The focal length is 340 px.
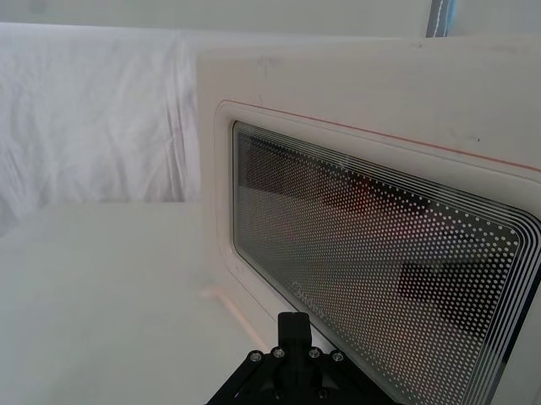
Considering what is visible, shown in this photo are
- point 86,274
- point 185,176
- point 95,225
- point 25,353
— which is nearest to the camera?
point 25,353

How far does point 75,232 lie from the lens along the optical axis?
52.3 cm

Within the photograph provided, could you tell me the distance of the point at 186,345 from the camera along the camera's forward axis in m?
0.315

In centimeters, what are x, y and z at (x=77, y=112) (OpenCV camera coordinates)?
(-36.7, -17.1, 62.3)

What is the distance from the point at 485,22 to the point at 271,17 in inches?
21.51

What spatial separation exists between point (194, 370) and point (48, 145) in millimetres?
570

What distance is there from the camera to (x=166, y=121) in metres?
0.643

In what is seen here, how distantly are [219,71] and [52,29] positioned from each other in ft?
1.660

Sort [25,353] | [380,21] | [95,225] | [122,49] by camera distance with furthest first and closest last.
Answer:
[380,21]
[122,49]
[95,225]
[25,353]

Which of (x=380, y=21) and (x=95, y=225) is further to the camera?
(x=380, y=21)

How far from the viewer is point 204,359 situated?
299 millimetres

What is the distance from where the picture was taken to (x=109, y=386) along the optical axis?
27.4 cm

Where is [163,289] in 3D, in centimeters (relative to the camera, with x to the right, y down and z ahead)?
(-12.8, 10.2, 39.2)

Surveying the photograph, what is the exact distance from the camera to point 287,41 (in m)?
0.610

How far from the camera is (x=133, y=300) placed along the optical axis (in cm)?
37.5

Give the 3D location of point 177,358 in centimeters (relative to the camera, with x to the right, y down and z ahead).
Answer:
(-8.7, 14.0, 30.1)

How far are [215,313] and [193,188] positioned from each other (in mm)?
391

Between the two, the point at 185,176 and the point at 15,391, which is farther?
the point at 185,176

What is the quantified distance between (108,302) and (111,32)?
18.89 inches

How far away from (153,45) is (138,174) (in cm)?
24.7

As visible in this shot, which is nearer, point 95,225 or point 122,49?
point 95,225

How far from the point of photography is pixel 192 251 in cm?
47.2

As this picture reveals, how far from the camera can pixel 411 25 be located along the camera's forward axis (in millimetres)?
826
